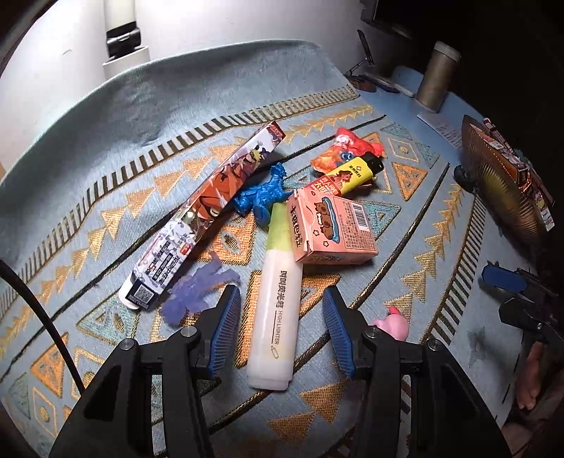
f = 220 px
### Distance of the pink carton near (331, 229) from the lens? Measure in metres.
It's about 0.116 m away.

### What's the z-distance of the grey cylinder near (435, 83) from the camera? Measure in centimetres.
Its depth is about 30.7 cm.

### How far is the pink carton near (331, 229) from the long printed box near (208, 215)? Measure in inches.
2.9 in or so.

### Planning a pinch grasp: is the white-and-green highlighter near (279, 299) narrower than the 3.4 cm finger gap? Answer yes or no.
Yes.

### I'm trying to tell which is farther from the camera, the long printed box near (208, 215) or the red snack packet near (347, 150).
The farther one is the red snack packet.

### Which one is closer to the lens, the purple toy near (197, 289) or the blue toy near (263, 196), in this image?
The purple toy is closer to the camera.

